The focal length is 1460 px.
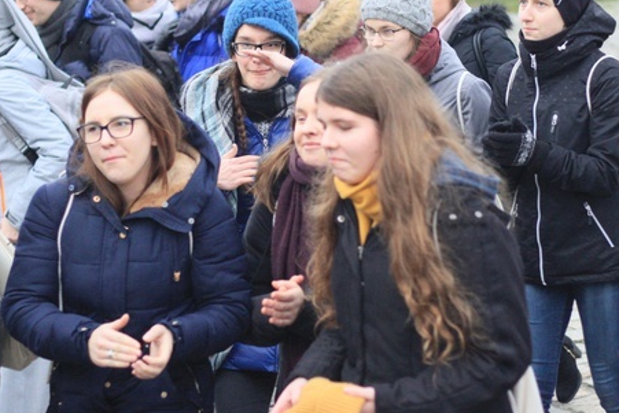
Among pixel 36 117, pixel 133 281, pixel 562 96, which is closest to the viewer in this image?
pixel 133 281

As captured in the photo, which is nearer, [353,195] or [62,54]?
[353,195]

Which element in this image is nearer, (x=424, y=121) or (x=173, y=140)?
(x=424, y=121)

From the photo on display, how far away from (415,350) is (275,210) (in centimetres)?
110

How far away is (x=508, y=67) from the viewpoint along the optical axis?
17.1 feet

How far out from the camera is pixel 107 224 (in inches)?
162

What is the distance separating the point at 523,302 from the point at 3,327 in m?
1.93

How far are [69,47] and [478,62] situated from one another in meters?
2.01

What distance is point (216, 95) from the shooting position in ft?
16.8

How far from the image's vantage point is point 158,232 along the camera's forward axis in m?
4.12

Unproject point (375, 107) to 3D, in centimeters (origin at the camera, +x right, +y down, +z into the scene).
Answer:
(15, -23, 336)

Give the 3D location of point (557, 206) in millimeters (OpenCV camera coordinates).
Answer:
(848, 0, 4979)

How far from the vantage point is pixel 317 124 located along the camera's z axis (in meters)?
4.11

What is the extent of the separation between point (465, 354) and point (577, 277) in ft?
5.77

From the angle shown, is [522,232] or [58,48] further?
[58,48]

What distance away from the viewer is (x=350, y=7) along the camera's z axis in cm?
626

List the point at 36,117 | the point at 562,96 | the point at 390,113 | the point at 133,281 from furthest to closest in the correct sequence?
1. the point at 36,117
2. the point at 562,96
3. the point at 133,281
4. the point at 390,113

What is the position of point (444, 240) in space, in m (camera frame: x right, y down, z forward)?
(0.30, 0.08, 3.29)

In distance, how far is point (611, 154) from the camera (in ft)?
15.9

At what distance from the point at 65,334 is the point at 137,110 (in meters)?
0.66

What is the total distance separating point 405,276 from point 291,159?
1.09m

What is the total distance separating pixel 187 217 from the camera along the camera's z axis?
413cm

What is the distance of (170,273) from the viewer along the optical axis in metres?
4.11
